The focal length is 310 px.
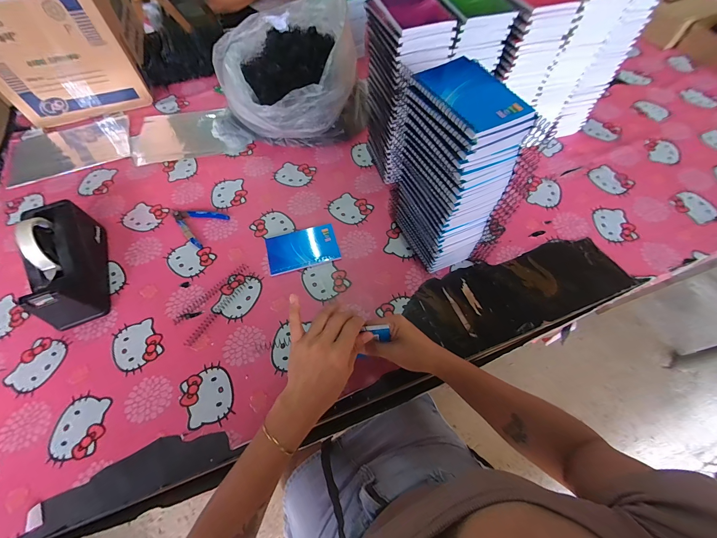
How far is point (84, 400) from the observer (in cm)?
45.7

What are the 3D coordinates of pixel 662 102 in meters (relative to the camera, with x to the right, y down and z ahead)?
(0.827, -0.453, 0.830)

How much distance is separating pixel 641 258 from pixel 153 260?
3.011ft

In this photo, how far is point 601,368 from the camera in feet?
4.619

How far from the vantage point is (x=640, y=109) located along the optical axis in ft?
2.631

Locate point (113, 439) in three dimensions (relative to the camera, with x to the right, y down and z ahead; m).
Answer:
(-0.345, 0.240, 0.430)

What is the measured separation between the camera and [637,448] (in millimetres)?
1267

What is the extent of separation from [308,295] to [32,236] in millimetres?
423

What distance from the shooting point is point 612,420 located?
4.349 feet

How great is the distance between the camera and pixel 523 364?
4.468 feet

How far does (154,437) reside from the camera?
42.8 cm

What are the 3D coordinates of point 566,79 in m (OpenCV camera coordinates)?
(0.421, -0.381, 0.616)

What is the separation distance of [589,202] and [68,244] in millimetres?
969

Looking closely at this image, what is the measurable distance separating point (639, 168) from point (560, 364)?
996 millimetres

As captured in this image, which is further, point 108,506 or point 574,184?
point 574,184

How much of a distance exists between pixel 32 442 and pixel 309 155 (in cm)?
67.3

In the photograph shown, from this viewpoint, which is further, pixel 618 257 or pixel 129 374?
pixel 618 257

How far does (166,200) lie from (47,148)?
0.469 meters

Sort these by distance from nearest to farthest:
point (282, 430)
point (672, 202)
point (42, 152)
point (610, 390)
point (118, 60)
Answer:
point (282, 430)
point (672, 202)
point (118, 60)
point (42, 152)
point (610, 390)

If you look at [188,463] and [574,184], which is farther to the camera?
[574,184]

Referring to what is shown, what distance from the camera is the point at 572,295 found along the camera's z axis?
0.528m

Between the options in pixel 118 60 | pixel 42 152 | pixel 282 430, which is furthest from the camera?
pixel 42 152

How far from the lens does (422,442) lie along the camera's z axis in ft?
1.893
